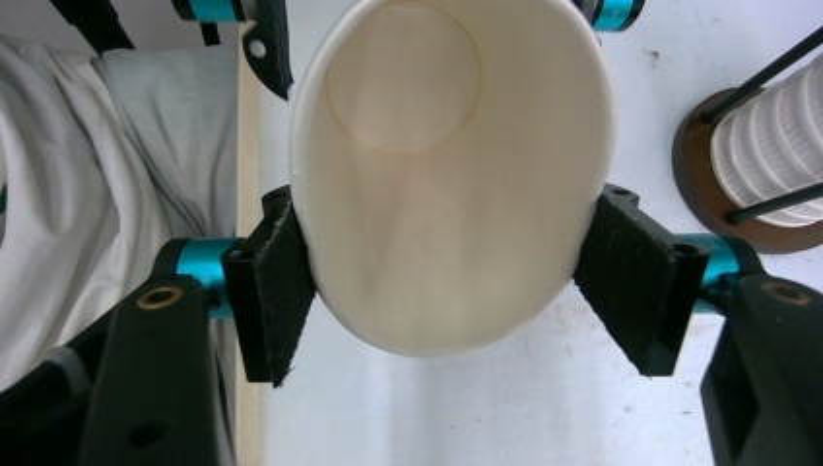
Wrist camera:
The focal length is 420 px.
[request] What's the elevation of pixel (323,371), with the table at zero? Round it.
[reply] 0.00 m
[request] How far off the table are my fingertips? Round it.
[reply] 0.12 m
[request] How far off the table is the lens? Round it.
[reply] 0.23 m
